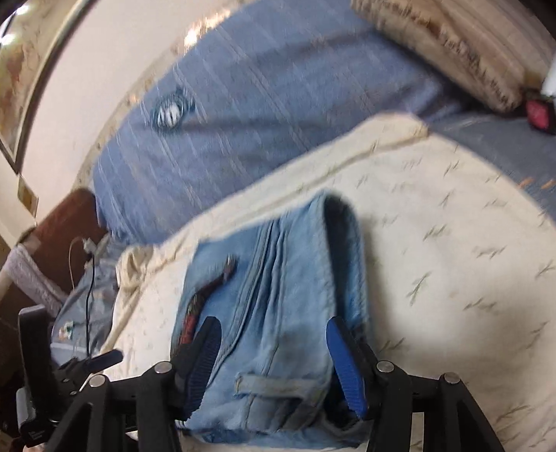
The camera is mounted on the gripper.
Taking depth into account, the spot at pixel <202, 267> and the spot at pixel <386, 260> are 7.2 in apart.
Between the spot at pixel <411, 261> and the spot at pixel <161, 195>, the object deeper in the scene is the spot at pixel <161, 195>.
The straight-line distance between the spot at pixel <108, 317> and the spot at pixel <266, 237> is 22.7 in.
